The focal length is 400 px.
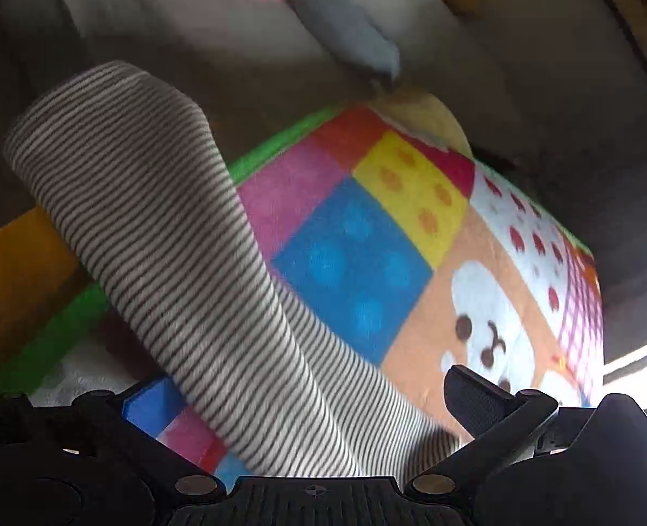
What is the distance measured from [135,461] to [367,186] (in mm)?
238

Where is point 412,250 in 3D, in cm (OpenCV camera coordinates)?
(6.1, -0.9, 27.5)

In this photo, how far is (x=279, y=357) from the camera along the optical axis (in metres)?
0.149

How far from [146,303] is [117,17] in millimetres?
551

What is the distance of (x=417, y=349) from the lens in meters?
0.253

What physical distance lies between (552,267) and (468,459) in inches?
16.35

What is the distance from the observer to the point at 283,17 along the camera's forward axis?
639mm

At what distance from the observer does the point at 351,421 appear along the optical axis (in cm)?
20.5

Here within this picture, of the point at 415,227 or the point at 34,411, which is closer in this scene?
the point at 34,411

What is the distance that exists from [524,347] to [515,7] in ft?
3.589

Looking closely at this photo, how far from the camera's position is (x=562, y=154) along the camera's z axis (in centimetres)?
108.5

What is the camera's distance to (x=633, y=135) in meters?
0.972

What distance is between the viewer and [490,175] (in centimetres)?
41.0

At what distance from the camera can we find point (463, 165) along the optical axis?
1.247ft

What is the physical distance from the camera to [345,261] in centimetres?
23.8

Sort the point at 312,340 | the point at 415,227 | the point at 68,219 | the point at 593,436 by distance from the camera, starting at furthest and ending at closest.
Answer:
the point at 415,227 > the point at 312,340 > the point at 68,219 > the point at 593,436

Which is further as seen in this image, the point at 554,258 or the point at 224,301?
the point at 554,258

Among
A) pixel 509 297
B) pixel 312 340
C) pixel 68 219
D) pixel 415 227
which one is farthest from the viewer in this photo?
pixel 509 297

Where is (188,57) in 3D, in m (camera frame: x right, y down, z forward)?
(-0.176, -0.271, 0.464)

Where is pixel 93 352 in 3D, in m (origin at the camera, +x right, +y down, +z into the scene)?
(-0.081, 0.031, 0.124)

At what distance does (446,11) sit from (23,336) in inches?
42.88

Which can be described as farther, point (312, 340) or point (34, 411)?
point (312, 340)

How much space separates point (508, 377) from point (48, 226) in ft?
1.103
